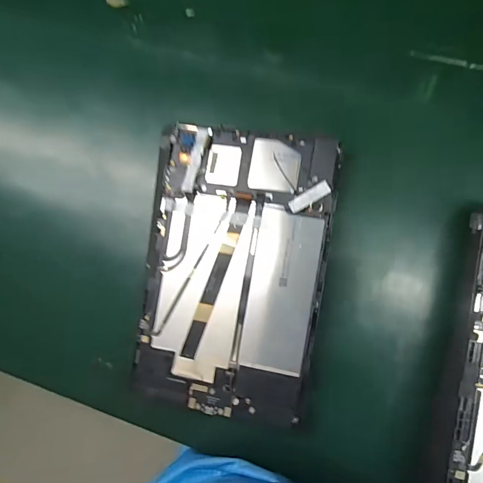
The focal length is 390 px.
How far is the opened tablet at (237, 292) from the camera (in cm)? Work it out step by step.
Opposite edges: (253, 131), (218, 416)
Actual size ≈ 23.8 cm
Size in pixels = sqrt((253 - 218)^2 + (416 - 131)^2) = 287 px
Depth = focal length * actual size / size in pixels = 390 * 23.8 / 287 = 32.3 cm
